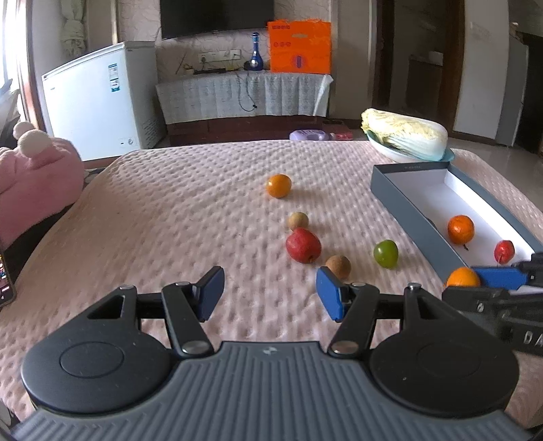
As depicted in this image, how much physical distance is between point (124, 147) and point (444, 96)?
9.908ft

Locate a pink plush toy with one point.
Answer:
[33, 179]

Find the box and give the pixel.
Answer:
[407,197]

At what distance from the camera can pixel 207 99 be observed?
1.60 metres

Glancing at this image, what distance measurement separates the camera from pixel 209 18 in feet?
4.94

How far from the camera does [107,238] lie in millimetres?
285

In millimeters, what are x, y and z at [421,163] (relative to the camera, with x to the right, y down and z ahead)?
(248, -82, 359)

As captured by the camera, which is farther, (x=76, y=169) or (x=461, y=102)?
(x=461, y=102)

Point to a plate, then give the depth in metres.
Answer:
(390, 151), 0.425 metres

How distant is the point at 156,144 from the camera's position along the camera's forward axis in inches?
72.63

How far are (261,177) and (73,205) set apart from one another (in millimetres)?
326

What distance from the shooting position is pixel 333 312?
4.24 inches

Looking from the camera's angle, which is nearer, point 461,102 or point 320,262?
point 320,262

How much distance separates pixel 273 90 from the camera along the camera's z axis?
1570mm

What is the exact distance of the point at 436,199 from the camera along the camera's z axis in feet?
1.12

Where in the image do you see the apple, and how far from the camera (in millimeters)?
[303, 245], 245 millimeters

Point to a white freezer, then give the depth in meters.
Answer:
(98, 101), 1.318 meters

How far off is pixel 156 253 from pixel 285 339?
0.567ft

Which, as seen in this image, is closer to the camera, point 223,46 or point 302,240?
point 302,240

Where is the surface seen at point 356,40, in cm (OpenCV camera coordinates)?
(69.6, -141.2, 164.1)

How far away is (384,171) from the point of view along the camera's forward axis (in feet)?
1.16

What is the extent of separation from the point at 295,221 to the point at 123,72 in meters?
1.63
